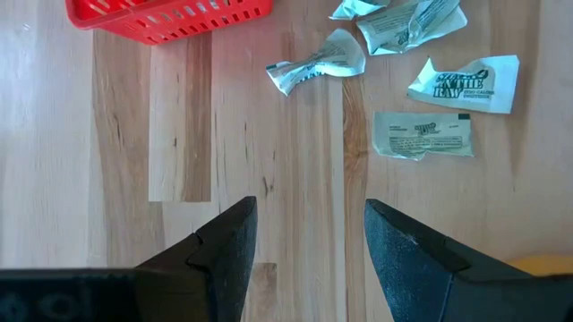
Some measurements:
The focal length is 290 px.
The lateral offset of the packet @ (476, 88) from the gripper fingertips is 11 cm to the right.
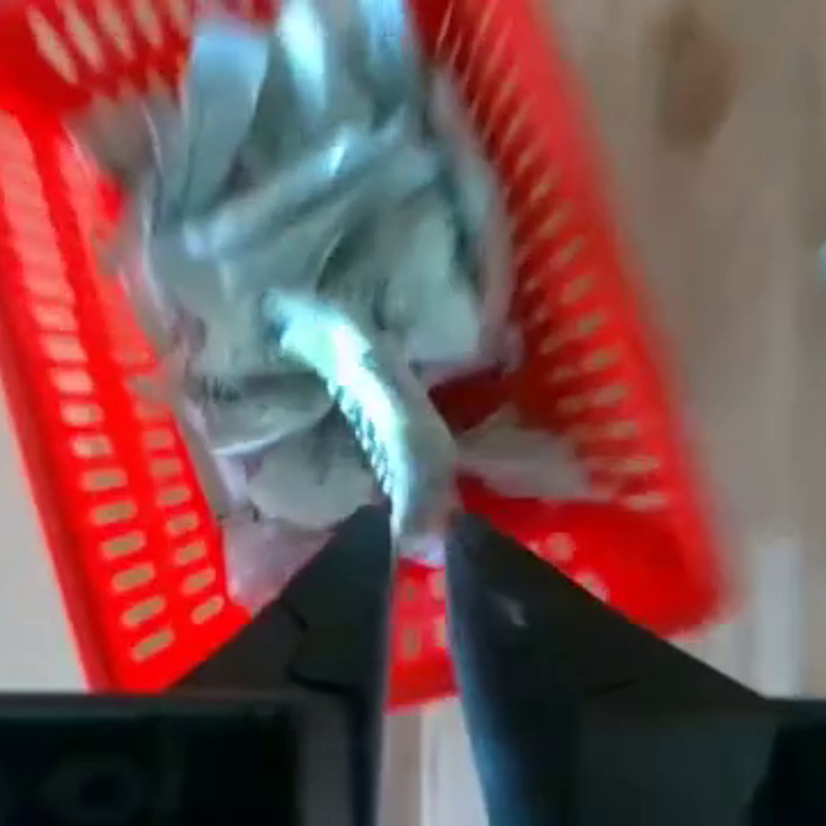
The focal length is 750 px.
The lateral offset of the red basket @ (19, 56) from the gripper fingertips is 9 cm to the left.
